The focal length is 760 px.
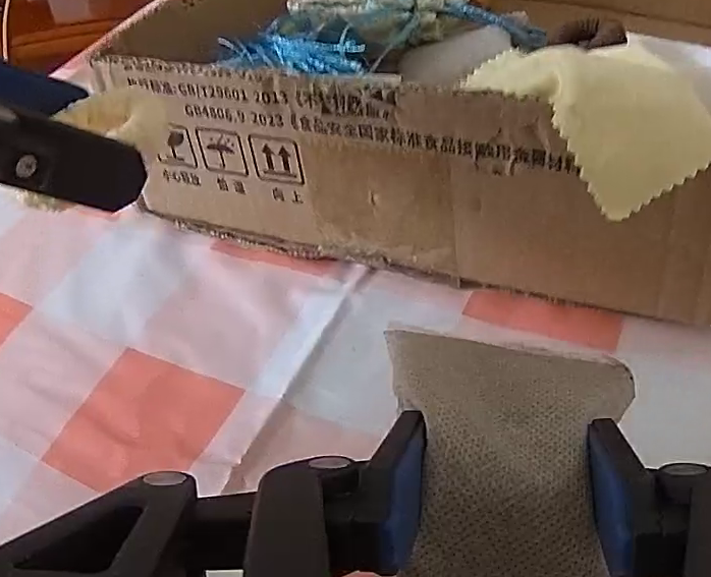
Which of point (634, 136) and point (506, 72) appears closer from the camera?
point (634, 136)

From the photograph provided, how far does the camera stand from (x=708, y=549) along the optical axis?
7.7 centimetres

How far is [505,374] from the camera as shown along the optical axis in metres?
0.158

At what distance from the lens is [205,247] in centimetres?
30.7

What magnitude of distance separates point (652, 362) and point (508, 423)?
0.108m

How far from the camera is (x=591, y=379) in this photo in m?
0.157

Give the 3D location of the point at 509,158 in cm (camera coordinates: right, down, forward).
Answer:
(4.6, -3.9, 22.2)

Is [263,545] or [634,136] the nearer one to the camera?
[263,545]

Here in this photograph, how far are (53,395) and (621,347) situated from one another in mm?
201

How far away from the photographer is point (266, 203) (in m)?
0.283

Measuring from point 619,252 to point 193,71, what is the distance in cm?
15.6

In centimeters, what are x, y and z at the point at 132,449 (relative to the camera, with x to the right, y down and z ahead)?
(-7.4, 5.2, 23.9)

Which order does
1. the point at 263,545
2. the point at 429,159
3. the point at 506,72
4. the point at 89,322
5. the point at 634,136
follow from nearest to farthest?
the point at 263,545 → the point at 634,136 → the point at 506,72 → the point at 429,159 → the point at 89,322

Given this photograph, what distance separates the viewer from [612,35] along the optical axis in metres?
0.316

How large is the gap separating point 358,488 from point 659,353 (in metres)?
0.164

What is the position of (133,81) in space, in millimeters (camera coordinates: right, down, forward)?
(-85, -75, 269)

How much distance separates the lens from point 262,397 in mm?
248

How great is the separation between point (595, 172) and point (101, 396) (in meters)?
0.180

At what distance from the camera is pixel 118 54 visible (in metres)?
0.290

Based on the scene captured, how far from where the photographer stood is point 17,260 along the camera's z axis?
319 mm

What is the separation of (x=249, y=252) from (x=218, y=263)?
13 mm

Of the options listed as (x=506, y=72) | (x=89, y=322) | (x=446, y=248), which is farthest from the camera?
(x=89, y=322)

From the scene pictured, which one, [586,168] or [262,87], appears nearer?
[586,168]
